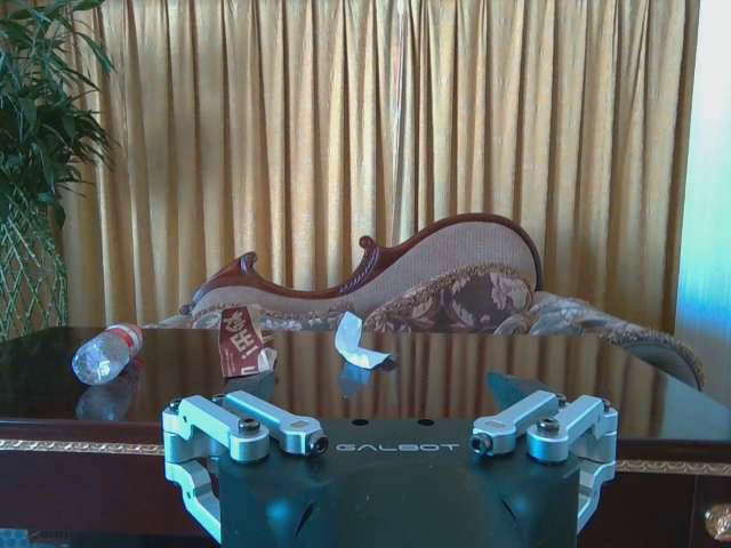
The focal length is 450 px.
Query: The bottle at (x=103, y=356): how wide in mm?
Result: 61 mm
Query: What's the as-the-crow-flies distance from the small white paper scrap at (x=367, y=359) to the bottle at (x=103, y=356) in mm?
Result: 388 mm
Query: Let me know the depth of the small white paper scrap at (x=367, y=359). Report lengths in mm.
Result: 725 mm
